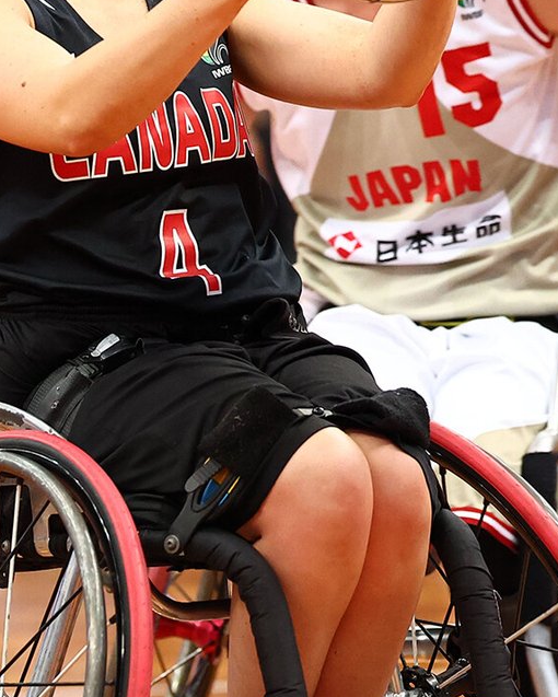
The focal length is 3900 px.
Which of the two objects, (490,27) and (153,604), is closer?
(153,604)

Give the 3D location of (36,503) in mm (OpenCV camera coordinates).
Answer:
(-242, 155, 3895)

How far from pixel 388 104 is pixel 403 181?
119 centimetres

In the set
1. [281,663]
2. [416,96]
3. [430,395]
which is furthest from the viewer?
[430,395]

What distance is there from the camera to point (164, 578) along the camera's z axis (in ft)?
16.3

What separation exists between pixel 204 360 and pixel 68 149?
304 millimetres

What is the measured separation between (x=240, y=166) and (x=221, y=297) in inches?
9.5

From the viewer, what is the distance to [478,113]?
552 centimetres

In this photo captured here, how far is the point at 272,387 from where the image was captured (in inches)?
152

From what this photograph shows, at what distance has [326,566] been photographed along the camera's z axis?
370 cm

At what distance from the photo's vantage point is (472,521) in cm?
464

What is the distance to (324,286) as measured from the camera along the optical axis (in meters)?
5.62

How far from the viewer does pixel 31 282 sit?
4091 mm

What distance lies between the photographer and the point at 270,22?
452 centimetres

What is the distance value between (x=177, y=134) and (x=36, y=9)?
0.20m

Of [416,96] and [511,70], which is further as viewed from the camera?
[511,70]

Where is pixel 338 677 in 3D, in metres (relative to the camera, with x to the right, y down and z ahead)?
(0.06, 0.32, 3.84)

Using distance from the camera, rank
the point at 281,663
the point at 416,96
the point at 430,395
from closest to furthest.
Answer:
the point at 281,663 → the point at 416,96 → the point at 430,395

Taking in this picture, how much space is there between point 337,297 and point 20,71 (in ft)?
5.77

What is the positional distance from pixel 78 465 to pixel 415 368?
5.34 ft

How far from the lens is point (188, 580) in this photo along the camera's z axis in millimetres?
8121

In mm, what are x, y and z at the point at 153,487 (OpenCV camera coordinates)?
(-122, 135, 3802)

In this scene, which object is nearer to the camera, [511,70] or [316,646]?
[316,646]
